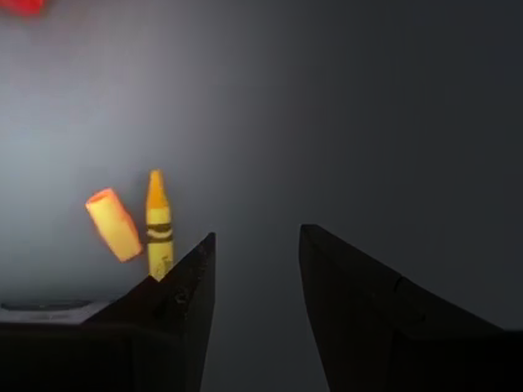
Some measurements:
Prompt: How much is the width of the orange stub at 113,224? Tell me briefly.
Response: 0.5in wide.

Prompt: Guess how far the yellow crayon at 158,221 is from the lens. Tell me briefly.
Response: Close to 5.6in.

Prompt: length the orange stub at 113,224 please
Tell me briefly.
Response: Roughly 1.0in.

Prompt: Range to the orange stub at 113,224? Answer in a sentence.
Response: It's roughly 5.3in from the lens.

